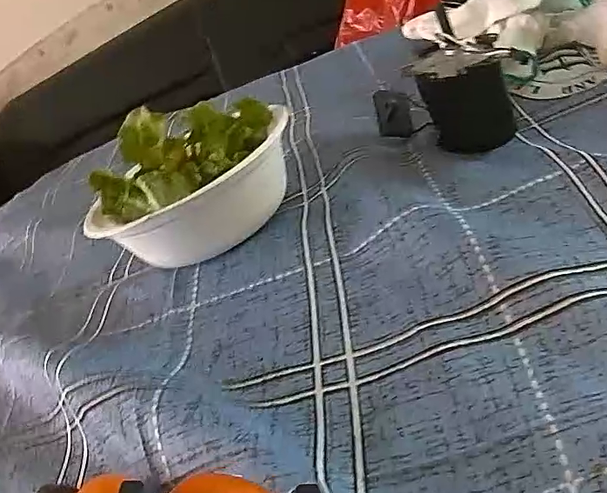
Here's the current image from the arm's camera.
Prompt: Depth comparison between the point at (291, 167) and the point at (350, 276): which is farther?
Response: point at (291, 167)

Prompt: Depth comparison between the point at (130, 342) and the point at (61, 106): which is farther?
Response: point at (61, 106)

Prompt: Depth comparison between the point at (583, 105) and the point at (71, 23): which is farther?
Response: point at (71, 23)

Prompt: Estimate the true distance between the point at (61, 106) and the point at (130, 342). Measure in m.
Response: 1.503

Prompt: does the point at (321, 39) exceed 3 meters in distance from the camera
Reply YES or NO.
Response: NO.

